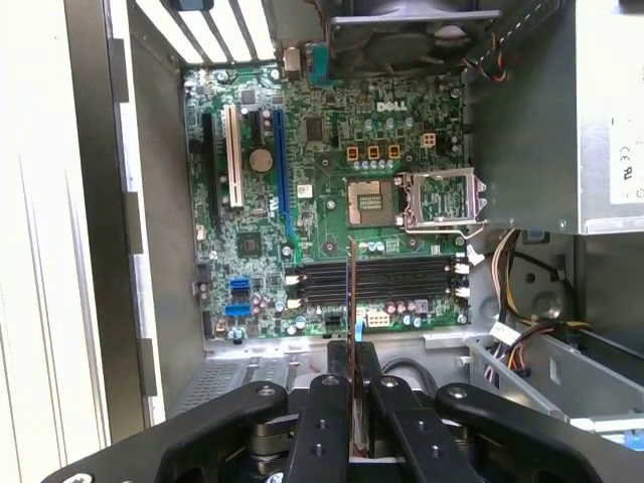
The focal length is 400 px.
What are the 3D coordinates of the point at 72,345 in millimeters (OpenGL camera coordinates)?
(-241, -96, -379)

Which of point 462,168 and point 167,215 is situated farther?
point 462,168

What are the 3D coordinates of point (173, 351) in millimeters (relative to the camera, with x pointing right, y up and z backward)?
(-112, -79, -296)

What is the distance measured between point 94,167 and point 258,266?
182 mm

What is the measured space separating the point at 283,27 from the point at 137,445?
0.285 meters

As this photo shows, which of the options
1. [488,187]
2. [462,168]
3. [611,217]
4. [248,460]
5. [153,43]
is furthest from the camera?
[462,168]

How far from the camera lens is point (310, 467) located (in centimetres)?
7.5

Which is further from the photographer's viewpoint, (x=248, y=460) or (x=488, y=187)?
(x=488, y=187)

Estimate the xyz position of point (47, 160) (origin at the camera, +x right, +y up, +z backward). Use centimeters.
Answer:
(-25.3, 7.9, -36.2)

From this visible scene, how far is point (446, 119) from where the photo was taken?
1.153ft

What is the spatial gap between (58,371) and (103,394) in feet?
0.736

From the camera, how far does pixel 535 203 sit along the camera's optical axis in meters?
0.261

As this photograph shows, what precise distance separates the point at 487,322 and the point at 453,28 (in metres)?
0.265

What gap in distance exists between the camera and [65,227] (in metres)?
0.368

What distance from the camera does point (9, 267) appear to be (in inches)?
14.66

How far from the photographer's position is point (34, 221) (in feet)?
1.207

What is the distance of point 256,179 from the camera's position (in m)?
0.353

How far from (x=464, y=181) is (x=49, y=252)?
0.387 meters

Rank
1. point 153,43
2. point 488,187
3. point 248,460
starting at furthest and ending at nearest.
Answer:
point 488,187 > point 153,43 > point 248,460

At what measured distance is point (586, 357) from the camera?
28.2 centimetres

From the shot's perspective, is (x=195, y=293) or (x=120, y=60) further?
(x=195, y=293)

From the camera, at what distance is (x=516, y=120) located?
0.912 ft

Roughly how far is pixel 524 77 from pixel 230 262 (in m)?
0.270
